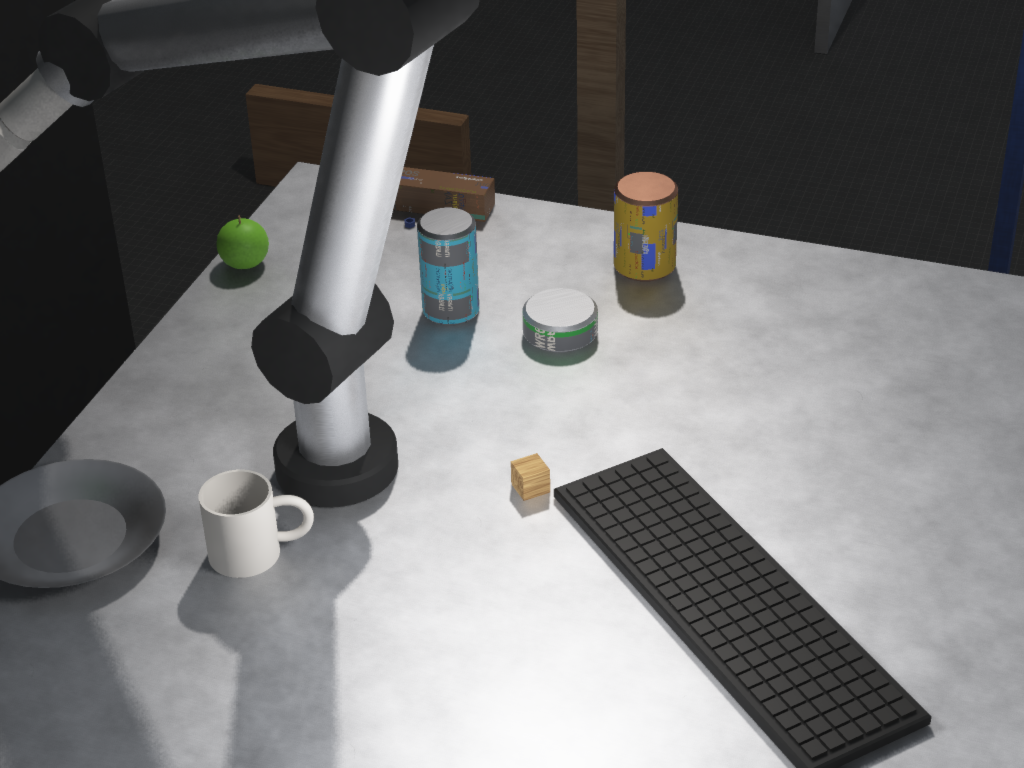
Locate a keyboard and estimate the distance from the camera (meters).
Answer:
[742, 613], 1.735 meters

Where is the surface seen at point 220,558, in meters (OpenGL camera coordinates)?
(-0.280, -0.168, -1.809)

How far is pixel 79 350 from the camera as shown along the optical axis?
2.62 meters

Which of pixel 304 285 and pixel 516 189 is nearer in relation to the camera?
pixel 304 285

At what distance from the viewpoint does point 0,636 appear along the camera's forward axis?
5.777 ft

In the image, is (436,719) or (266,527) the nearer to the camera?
(436,719)

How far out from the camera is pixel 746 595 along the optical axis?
69.08 inches

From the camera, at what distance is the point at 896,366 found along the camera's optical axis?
2.07m

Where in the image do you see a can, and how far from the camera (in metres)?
[560,320], 2.092 metres

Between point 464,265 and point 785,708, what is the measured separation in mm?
689

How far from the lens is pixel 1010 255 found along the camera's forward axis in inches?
138.06

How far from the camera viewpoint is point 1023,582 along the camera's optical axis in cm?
178.4

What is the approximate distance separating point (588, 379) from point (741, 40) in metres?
2.92

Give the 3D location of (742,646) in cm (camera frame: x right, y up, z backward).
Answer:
(20.8, -23.7, -170.1)

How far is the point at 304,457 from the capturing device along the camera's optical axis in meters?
1.91

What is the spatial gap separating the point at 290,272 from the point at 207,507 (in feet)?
1.63

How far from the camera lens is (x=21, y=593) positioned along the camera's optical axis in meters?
1.81

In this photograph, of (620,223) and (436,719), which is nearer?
(436,719)

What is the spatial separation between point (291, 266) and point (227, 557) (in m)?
0.55
